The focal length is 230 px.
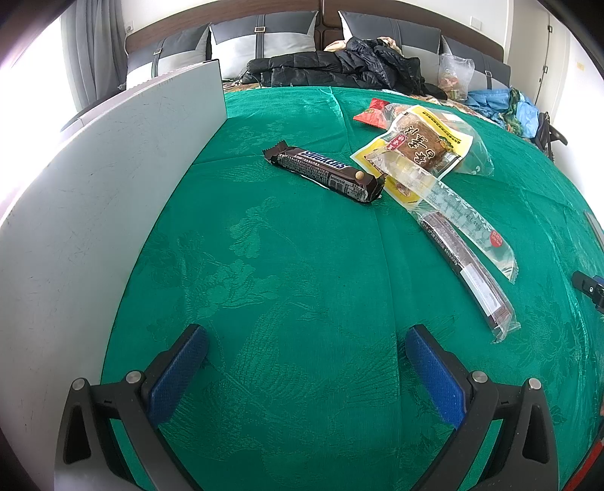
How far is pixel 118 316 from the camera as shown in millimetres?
109

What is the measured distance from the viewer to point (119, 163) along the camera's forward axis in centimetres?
10.3

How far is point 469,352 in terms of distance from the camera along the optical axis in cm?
9.7

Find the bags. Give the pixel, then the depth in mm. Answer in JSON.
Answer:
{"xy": [423, 151], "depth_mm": 159}

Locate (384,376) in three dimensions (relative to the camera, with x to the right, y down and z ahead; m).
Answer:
(0.037, 0.055, 0.095)

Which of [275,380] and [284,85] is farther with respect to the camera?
[284,85]

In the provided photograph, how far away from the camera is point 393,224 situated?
0.499 ft

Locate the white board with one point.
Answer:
[105, 211]

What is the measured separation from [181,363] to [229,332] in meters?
0.03

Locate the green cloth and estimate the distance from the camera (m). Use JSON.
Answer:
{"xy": [295, 272], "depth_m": 0.130}

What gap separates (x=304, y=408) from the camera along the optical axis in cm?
8.8

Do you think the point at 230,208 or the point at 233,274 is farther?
the point at 230,208

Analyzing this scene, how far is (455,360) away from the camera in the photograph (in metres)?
0.07

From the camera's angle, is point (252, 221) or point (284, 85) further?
point (284, 85)

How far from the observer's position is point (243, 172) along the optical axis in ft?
0.62

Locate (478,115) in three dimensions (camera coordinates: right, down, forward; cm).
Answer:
(79.4, -66.2, 68.7)

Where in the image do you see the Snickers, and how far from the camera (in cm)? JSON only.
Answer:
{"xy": [326, 175], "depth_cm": 16.7}

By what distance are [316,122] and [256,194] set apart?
0.532 ft

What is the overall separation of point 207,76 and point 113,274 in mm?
239

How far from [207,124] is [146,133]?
4.74 inches

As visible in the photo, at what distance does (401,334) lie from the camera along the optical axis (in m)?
0.11
